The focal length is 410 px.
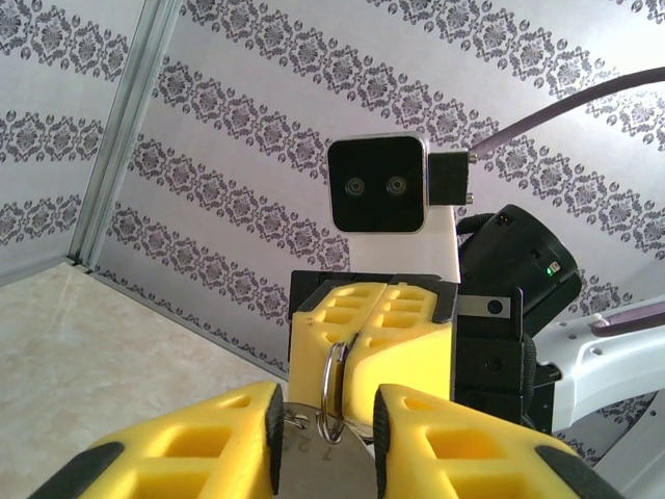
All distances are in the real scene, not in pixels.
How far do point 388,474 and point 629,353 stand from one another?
11.23 inches

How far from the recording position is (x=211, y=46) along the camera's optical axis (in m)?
0.644

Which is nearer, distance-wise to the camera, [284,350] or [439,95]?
[439,95]

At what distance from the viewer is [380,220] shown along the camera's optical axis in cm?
18.4

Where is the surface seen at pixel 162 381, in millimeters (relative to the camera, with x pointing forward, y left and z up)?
(546, 219, -172)

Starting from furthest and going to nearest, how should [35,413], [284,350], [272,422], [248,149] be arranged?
[284,350]
[248,149]
[35,413]
[272,422]

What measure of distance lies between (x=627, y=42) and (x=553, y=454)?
708 mm

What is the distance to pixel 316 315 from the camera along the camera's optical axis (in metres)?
0.133

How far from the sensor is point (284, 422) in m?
0.101

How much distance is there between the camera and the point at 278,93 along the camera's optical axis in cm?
64.7

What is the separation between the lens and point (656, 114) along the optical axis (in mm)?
578

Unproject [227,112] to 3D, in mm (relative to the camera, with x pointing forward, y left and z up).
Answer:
(667, 161, 229)

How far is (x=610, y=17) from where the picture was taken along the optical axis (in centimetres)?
55.7

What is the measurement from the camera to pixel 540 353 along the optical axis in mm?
282

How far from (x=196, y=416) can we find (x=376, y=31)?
64.7 cm

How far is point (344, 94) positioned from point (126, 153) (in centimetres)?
38.6

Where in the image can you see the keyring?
[325,427]

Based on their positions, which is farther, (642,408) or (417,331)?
(642,408)
